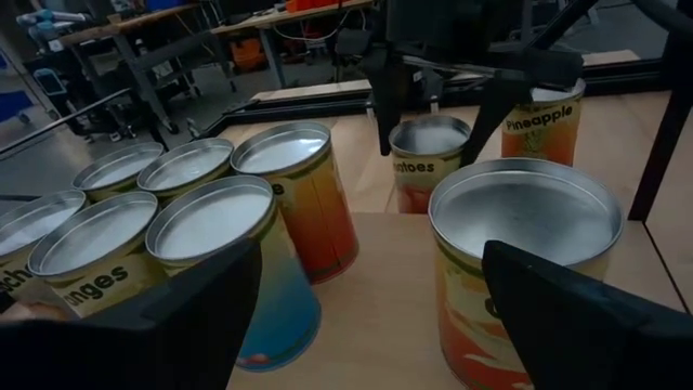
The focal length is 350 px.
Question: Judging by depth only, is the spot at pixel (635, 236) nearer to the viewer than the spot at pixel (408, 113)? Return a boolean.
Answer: true

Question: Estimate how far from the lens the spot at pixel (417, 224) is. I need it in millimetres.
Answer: 292

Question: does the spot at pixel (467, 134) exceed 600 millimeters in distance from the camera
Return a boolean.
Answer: false

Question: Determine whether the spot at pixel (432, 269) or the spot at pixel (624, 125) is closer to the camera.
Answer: spot at pixel (432, 269)

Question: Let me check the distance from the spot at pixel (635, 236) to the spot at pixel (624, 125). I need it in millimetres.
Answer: 254

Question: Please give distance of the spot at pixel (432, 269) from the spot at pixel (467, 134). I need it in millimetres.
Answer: 112

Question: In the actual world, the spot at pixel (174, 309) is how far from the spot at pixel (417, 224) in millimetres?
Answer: 247

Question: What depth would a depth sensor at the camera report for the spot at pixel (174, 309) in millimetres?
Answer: 62

